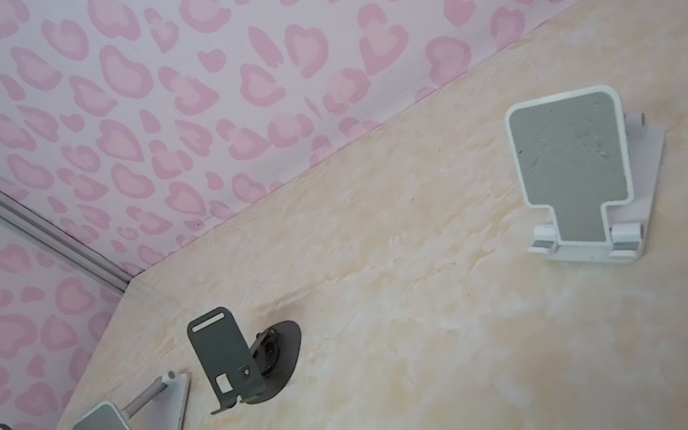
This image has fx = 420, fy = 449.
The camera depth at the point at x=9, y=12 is 0.59 m.
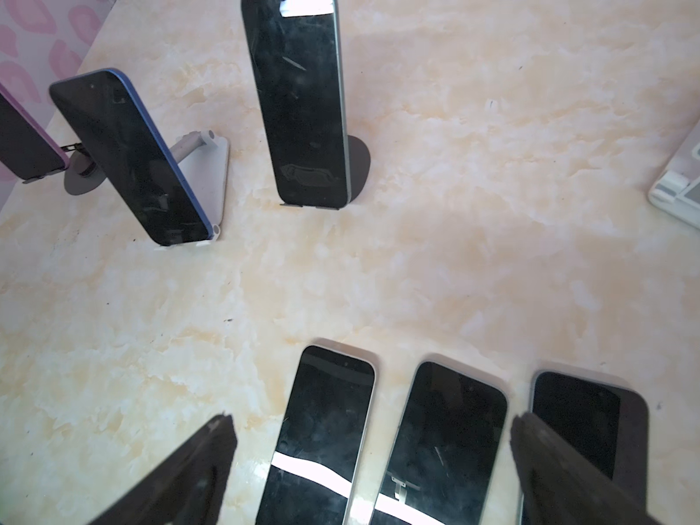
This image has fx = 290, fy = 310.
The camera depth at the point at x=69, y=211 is 0.42 m.
